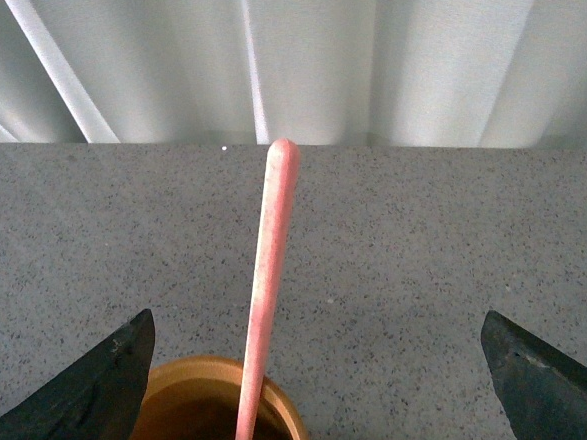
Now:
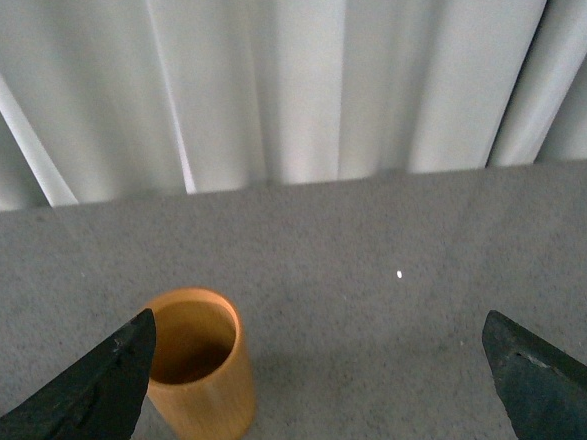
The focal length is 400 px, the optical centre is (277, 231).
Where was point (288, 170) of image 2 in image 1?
[404, 125]
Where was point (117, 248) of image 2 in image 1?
[155, 212]
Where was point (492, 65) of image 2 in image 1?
out of view
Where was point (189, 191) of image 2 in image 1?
[260, 141]
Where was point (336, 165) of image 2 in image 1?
[481, 126]
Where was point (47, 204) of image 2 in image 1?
[83, 140]
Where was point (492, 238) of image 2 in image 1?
out of view
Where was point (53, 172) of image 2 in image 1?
[85, 99]
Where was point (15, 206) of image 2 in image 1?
[47, 139]
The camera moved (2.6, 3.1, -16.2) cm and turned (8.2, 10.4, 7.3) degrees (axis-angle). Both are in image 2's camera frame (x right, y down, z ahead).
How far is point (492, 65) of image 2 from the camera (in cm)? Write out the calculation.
In image 1: out of view, so can't triangulate
Depth ≈ 48.5 cm
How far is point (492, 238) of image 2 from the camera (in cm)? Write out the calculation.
In image 1: out of view, so can't triangulate
Depth ≈ 49.6 cm
